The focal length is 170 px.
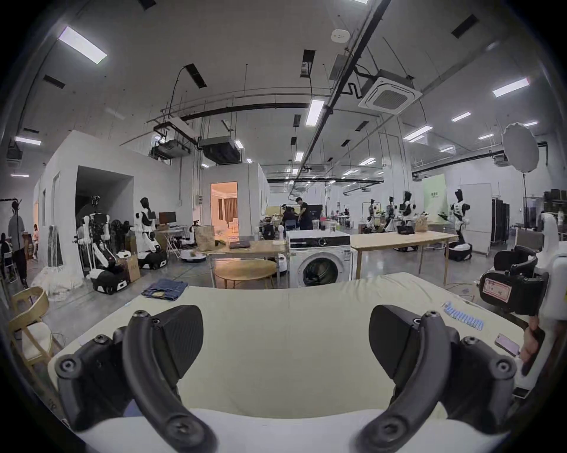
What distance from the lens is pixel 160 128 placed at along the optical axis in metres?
3.237

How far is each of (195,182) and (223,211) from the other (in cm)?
159.2

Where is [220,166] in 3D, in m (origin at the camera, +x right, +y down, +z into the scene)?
(-2.496, -2.388, 6.058)

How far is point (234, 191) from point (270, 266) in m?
5.213

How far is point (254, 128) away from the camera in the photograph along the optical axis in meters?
6.867

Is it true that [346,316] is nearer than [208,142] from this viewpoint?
Yes

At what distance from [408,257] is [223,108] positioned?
5.629m

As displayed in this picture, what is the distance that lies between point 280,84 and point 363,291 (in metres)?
5.722

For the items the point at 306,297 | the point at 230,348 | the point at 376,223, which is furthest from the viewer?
the point at 376,223

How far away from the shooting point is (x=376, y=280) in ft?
3.422

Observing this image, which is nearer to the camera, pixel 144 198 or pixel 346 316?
pixel 346 316

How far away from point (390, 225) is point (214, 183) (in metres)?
6.531

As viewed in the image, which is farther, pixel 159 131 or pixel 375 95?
pixel 159 131

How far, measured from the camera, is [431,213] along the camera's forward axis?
145.09 inches

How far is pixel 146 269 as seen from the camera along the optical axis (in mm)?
2767

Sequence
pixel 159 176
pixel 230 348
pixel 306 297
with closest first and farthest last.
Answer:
1. pixel 230 348
2. pixel 306 297
3. pixel 159 176

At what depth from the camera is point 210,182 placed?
605.4cm

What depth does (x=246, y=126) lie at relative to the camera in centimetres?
663.3

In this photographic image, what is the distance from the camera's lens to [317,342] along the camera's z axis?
549 mm

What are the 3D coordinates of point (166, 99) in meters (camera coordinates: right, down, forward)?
(-3.849, -4.209, 3.566)

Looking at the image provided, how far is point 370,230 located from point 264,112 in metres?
6.241

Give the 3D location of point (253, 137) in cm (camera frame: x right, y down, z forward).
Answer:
(-154.8, -453.1, 765.7)

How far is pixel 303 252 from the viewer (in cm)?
149.3
